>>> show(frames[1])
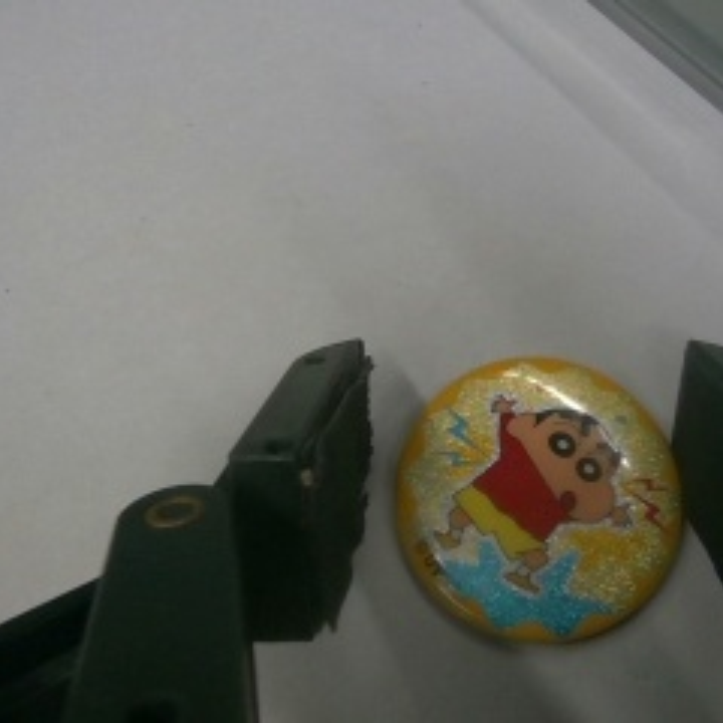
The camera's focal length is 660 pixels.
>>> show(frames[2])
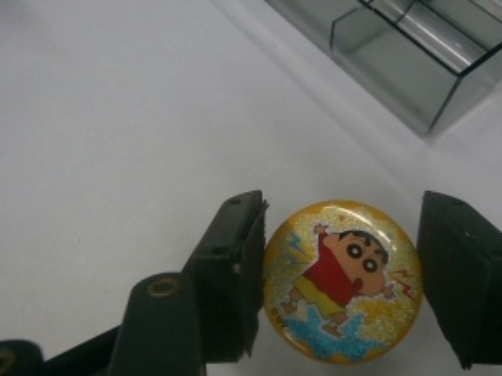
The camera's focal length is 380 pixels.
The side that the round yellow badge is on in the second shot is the right.
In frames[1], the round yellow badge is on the right.
